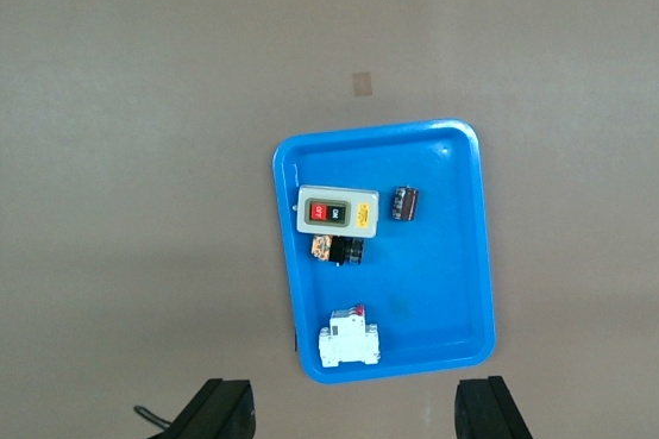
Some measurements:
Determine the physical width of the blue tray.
26.1 cm
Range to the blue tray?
63.5 cm
